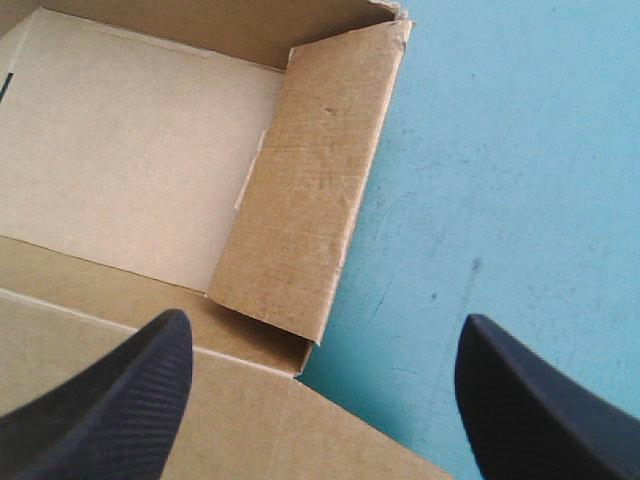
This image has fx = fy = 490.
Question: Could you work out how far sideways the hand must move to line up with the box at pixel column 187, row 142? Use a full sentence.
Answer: Compared with the fingertips, the box sits off to the side by 0.10m left.

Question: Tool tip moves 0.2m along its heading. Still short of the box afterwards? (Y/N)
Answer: Y.

